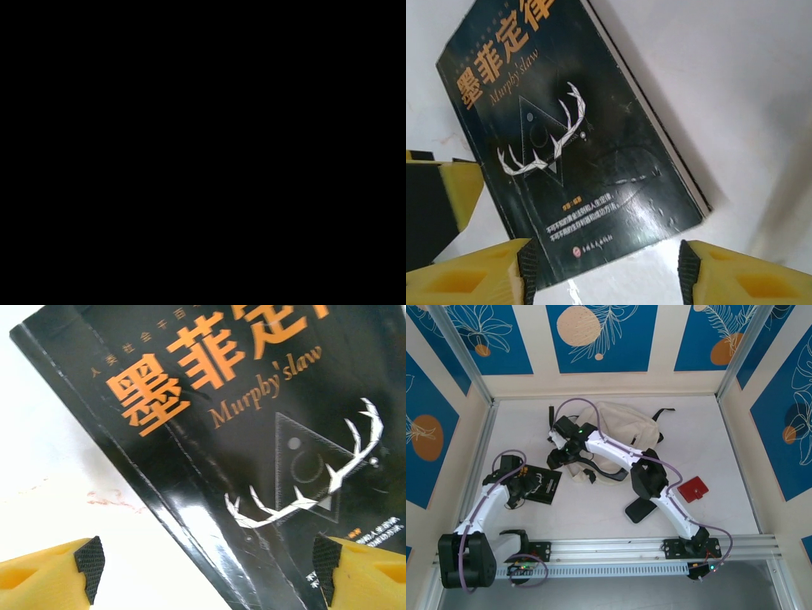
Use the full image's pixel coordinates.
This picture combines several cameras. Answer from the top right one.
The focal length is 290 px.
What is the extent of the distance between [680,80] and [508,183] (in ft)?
0.47

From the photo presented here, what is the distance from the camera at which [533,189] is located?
0.20 meters

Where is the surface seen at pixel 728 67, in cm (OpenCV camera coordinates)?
(5.9, -4.2, 14.3)

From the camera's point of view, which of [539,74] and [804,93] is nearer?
[804,93]

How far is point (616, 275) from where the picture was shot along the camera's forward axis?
189 millimetres

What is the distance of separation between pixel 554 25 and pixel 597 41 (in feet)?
0.11

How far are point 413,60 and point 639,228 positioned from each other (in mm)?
291

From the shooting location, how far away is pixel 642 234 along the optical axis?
16.0cm

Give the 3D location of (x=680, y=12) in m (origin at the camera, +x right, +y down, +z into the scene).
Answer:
(0.038, -0.074, 0.152)

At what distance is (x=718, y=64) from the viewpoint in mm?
145

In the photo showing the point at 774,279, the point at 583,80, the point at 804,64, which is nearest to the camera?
the point at 774,279

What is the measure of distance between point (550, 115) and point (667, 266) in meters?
0.12

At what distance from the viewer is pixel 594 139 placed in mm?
170

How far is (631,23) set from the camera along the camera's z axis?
167 mm

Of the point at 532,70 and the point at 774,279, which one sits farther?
the point at 532,70

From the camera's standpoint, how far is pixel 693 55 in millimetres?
151

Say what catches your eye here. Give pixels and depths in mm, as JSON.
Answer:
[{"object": "book", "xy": [569, 142], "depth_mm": 179}]

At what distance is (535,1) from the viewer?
7.18 inches
